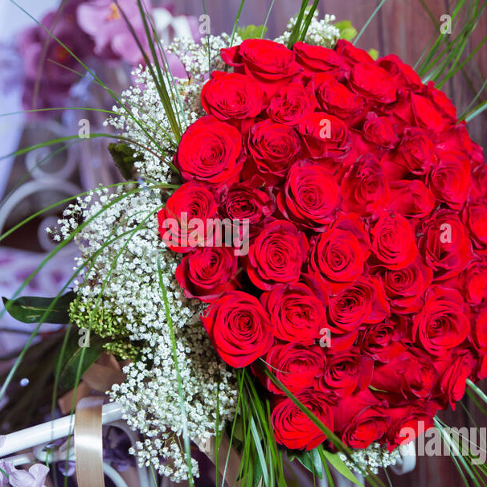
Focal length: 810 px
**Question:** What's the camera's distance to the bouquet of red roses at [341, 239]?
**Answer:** The depth is 662 mm.

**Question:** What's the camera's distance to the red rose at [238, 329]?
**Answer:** The depth is 655 mm.

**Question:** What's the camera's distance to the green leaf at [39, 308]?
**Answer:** The depth is 789 mm.

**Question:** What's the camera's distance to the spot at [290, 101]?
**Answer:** The depth is 695 mm.

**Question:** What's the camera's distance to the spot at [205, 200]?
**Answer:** The depth is 673 mm.

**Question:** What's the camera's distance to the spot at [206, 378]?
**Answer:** The depth is 744 mm.

